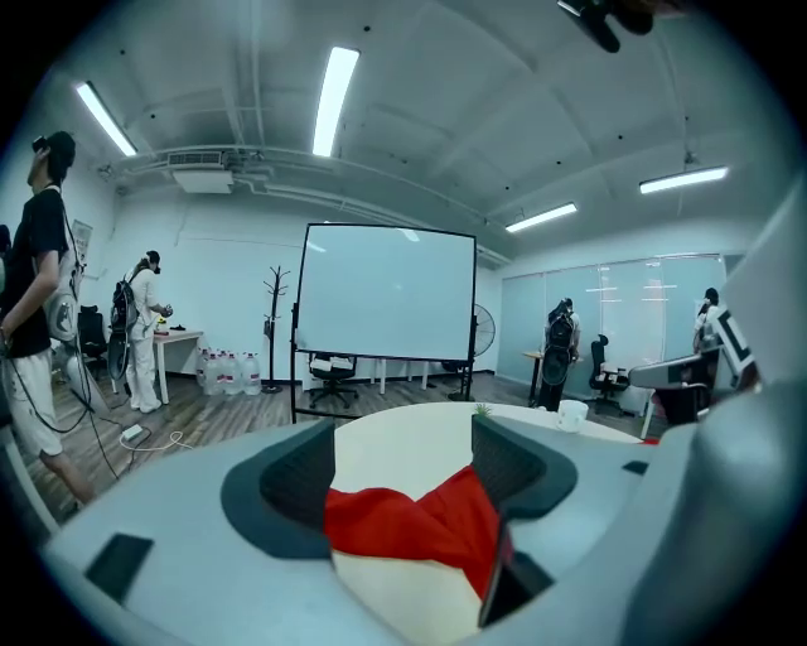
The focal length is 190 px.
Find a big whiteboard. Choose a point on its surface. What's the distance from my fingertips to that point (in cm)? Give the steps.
Where the fingertips would meet: at (416, 412), depth ~ 11.0 cm
Big whiteboard: at (385, 298), depth ~ 120.7 cm
Forward = object depth - fingertip depth = 120.7 - 11.0 = 109.7 cm
Right of the fingertips ~ -12.5 cm
Down from the fingertips ~ -22.9 cm
Distance = sqrt(forward**2 + right**2 + down**2) = sqrt(109.7**2 + (-12.5)**2 + (-22.9)**2) = 112.8 cm
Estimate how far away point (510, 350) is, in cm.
398.5
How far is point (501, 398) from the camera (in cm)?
274.7
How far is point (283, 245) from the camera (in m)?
2.464
